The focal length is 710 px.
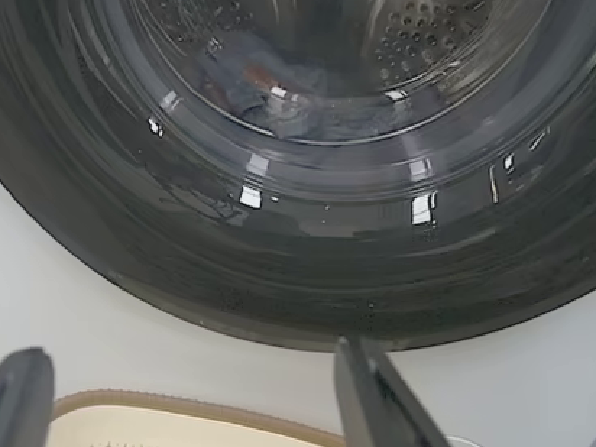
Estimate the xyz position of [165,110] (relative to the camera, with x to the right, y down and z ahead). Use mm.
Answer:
(-82, -68, 425)

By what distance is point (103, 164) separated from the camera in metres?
0.401

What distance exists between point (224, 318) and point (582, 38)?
0.261 metres

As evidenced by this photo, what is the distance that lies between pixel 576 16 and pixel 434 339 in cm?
20.3

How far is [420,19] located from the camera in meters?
0.417

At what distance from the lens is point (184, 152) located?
1.395 ft

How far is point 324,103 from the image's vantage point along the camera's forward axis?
438 millimetres

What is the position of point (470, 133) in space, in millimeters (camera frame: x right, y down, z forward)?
(102, -53, 443)

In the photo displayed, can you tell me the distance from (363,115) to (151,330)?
0.212 m

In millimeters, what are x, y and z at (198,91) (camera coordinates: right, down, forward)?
(-62, -79, 427)

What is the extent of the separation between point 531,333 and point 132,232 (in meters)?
0.279

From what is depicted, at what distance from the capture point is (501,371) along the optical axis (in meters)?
0.519

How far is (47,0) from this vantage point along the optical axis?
37.1 centimetres

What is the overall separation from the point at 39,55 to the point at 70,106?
0.105 feet

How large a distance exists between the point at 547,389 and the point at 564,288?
0.129 metres

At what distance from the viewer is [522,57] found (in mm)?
421

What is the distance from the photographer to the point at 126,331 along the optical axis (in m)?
0.498

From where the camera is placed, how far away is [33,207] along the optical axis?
407 mm
